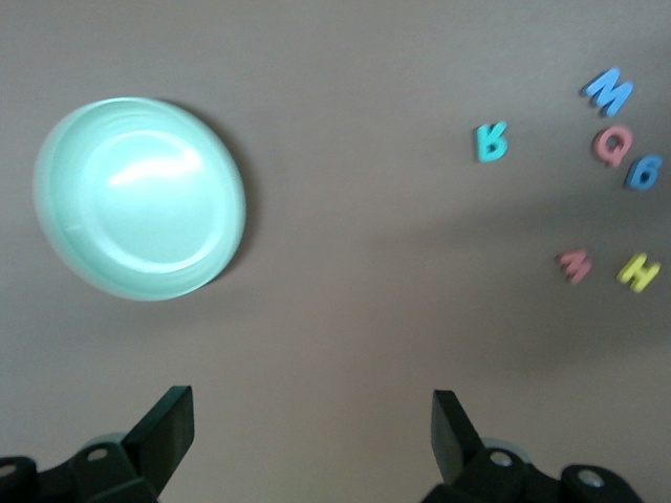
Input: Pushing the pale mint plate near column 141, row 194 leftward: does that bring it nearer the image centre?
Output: no
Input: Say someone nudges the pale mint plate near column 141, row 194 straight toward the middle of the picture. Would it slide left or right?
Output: right
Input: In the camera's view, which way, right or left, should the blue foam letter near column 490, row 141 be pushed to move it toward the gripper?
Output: left
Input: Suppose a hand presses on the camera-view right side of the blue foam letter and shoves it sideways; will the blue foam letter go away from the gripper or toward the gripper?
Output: toward the gripper
